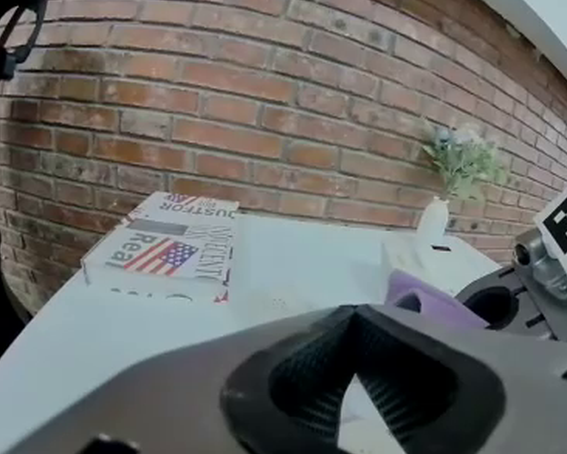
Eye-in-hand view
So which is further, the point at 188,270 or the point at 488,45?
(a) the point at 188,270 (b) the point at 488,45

(b) the point at 488,45

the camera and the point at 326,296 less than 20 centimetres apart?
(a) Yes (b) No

(b) No

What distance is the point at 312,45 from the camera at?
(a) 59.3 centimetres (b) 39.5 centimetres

(b) 39.5 centimetres

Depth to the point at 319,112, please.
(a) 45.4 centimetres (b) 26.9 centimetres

(a) 45.4 centimetres

